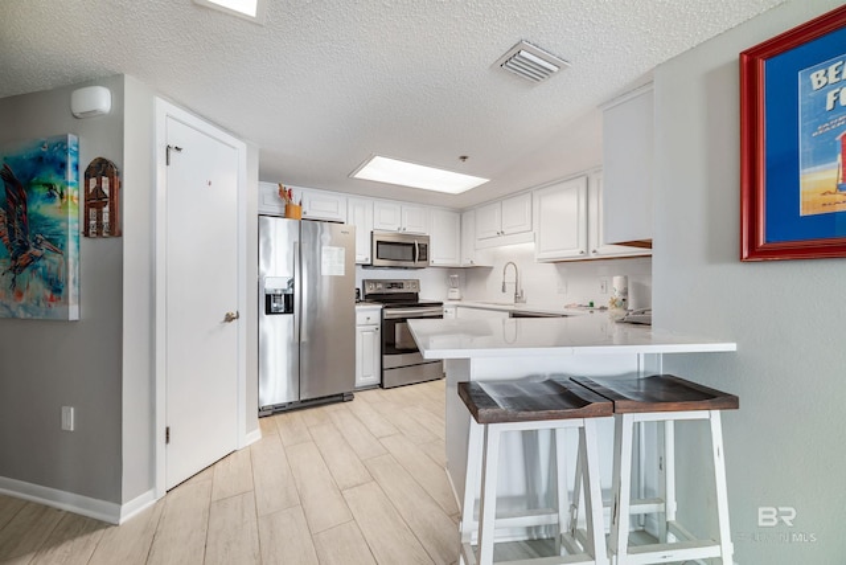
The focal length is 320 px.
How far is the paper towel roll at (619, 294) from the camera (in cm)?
277.1
